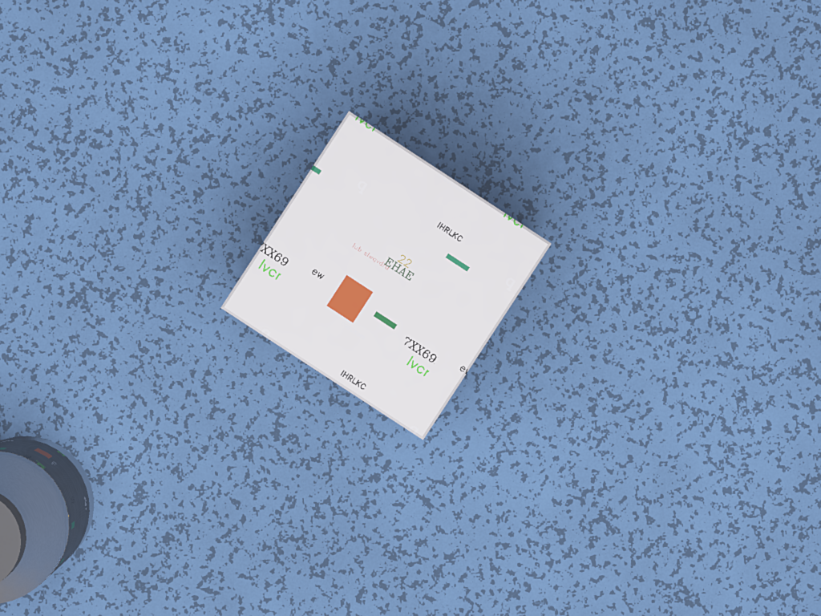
How far back from the lens is point [632, 192]? Tell me briefly.
=> 1018 mm.
Estimate depth: the box at [386, 275]. Answer in a sentence.
=> Its depth is about 897 mm.
From where this photo was taken, how far away is point [352, 228]? Tell me briefly.
=> Estimated at 896 mm.
From where this photo was taken, how far away is point [127, 110]? Answer in a sentence.
=> Its depth is about 1017 mm.
What's the depth of point [55, 539] in this frame? Tell me briefly.
=> Looks like 927 mm.
Work out how far point [46, 141] is from the camera's viewpoint. Tell me briefly.
=> Looks like 1018 mm.
